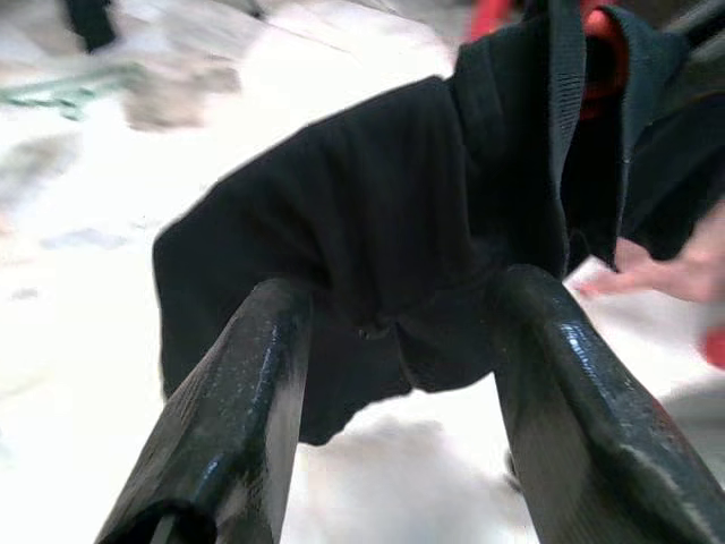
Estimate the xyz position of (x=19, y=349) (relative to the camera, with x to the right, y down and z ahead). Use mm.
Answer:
(-649, 147, 841)

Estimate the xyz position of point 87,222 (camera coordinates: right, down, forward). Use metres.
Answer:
(-0.605, -0.103, 0.975)

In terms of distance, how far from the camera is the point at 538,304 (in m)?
0.08

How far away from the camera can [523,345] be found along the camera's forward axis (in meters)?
0.07

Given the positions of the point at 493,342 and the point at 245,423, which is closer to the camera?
the point at 245,423

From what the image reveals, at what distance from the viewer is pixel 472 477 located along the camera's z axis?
0.78 meters

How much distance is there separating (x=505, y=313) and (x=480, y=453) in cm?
79.4

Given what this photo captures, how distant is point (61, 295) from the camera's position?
892 millimetres

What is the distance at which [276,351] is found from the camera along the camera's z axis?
6.7 centimetres

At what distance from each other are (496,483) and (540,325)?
0.81 m

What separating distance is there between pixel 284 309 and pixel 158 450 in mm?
29

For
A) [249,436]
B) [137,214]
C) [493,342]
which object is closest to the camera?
[249,436]

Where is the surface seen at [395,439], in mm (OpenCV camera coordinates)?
(47, 295, 798)

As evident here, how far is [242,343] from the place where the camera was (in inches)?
2.70

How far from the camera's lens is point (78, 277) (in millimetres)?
911

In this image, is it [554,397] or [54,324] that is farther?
[54,324]

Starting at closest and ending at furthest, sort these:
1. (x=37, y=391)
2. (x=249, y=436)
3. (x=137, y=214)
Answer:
(x=249, y=436)
(x=37, y=391)
(x=137, y=214)

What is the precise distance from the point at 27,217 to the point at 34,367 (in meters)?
0.35

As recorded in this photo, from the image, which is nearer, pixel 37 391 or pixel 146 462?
pixel 146 462

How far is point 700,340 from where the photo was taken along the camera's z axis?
0.94m

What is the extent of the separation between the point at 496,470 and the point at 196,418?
0.83 metres

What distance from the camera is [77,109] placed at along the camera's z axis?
3.785ft
